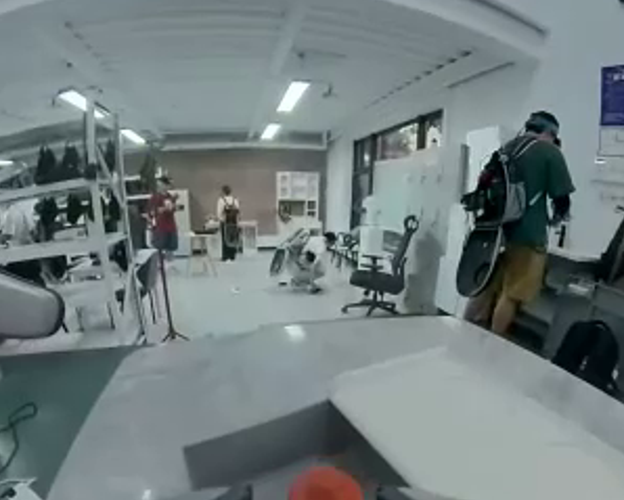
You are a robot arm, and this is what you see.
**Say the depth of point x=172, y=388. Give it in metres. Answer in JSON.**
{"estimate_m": 0.346}

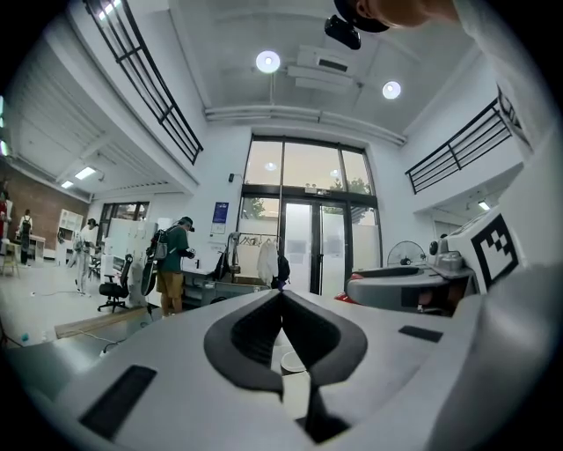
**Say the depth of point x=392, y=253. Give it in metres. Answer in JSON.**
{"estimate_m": 2.642}

